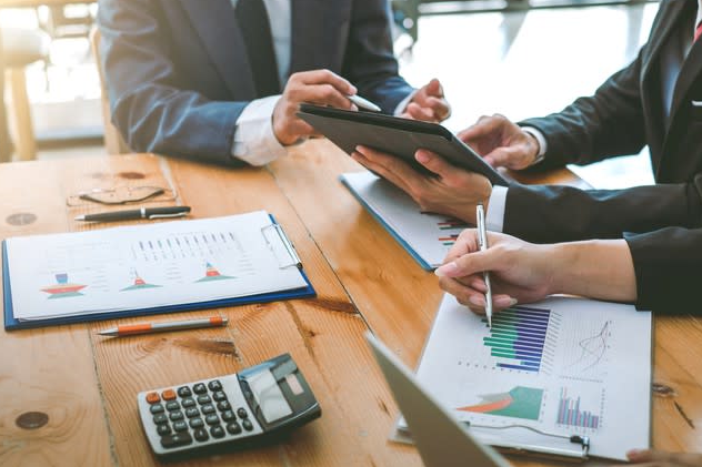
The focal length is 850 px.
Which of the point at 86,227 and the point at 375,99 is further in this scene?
the point at 375,99

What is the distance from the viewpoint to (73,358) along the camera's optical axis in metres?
0.91

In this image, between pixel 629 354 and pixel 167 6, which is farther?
pixel 167 6

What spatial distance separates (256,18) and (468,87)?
346cm

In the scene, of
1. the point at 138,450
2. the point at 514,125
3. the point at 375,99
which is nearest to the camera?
the point at 138,450

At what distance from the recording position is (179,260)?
3.68 feet

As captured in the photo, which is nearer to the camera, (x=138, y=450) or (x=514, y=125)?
(x=138, y=450)

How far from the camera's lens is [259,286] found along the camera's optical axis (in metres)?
1.06

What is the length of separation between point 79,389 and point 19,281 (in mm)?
271

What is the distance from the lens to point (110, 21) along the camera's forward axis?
170 cm

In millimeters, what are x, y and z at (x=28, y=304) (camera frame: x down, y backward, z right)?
(84, -1000, -380)

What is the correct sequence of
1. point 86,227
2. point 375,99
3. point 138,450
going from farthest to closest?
point 375,99 > point 86,227 > point 138,450

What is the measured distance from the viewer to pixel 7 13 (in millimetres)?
3966

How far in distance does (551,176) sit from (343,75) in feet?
2.23

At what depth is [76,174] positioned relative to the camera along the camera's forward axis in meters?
1.50

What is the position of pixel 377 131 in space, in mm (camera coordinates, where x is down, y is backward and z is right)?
(-140, -1161, 36)

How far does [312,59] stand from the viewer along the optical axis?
1875 millimetres

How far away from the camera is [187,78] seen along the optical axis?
1808 millimetres

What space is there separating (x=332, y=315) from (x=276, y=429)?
26cm

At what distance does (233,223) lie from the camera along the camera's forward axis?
4.12 ft

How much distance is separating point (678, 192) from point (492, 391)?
556 millimetres

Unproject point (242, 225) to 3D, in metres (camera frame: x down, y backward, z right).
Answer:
(-0.01, -1.25, -0.16)

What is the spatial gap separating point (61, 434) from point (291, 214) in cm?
61
